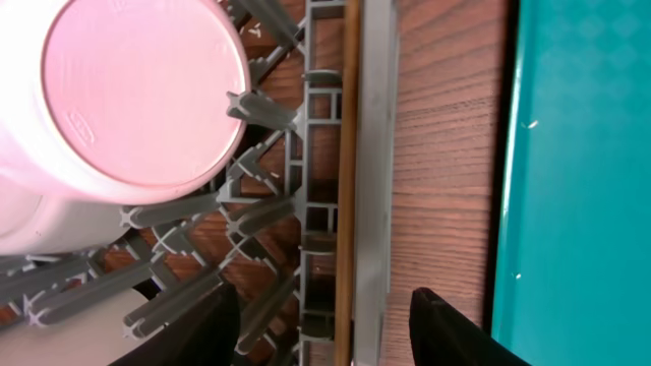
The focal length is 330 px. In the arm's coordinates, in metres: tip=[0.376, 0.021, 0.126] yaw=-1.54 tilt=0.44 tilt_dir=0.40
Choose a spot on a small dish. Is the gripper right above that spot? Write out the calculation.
Small dish: pixel (142, 97)
Spot straight below the gripper: (357, 224)
Offset right in the picture ≈ -0.075 m
Offset up in the picture ≈ 0.064 m
Picture right, in the arm's axes = (cos(yaw), sin(yaw)) = (cos(-1.54), sin(-1.54)) = (0.031, -1.000)
Picture up, in the arm's axes = (-sin(yaw), cos(yaw)) = (1.000, 0.031)
Move = offset right * picture right + offset up * picture up = -0.075 * (0.031, -1.000) + 0.064 * (1.000, 0.031) = (0.062, 0.077) m
Goal = tip + move = (0.376, 0.021) + (0.062, 0.077) = (0.438, 0.098) m
Distance to move = sqrt(0.062^2 + 0.077^2) = 0.099 m
Lined up (within 0.02 m)? 0.099 >= 0.02, so no
